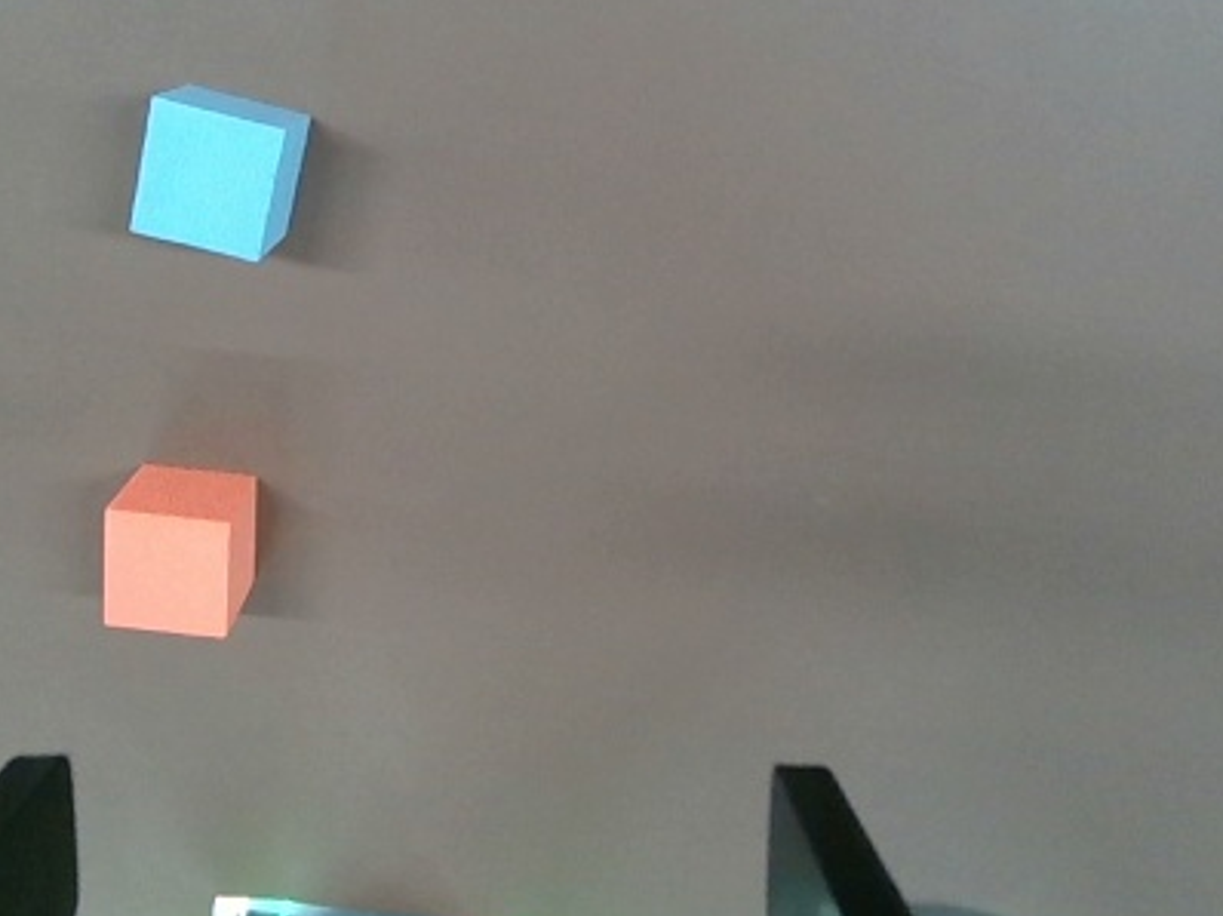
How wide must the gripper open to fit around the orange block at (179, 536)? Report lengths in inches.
2.8 inches
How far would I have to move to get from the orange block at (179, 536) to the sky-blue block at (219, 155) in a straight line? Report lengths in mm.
185 millimeters
